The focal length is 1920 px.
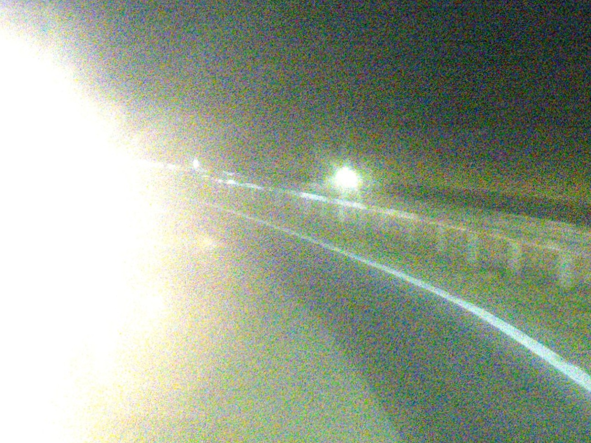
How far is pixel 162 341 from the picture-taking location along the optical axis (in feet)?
51.4

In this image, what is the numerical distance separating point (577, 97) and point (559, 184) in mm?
5910

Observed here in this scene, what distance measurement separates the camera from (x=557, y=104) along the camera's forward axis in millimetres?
33401

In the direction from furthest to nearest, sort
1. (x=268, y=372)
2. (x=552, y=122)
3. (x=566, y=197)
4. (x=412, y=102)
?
(x=412, y=102), (x=552, y=122), (x=566, y=197), (x=268, y=372)

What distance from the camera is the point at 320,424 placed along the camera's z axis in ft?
35.3

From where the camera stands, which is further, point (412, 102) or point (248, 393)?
point (412, 102)

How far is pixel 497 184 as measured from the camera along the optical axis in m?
29.9

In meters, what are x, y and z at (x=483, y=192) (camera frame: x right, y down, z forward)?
(2.99, -0.46, 30.47)

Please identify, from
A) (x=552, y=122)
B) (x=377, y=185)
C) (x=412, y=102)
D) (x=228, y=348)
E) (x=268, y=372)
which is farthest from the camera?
(x=412, y=102)

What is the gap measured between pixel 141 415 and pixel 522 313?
672 centimetres

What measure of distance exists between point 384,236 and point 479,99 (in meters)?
10.0

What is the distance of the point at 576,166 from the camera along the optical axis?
2707 cm

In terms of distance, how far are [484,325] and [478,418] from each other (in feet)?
20.3

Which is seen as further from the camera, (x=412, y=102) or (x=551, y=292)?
(x=412, y=102)

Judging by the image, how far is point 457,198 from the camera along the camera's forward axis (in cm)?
3188

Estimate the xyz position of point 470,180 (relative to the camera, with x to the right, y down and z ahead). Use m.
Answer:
(2.92, -0.68, 31.96)

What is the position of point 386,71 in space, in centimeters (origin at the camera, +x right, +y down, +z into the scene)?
(237, -387, 4965)

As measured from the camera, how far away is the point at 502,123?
34842 millimetres

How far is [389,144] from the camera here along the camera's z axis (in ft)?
138

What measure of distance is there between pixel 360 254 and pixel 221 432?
16.5 metres

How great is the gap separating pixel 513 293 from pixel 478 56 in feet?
65.6

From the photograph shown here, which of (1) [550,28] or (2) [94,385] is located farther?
(1) [550,28]

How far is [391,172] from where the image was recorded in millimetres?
38124
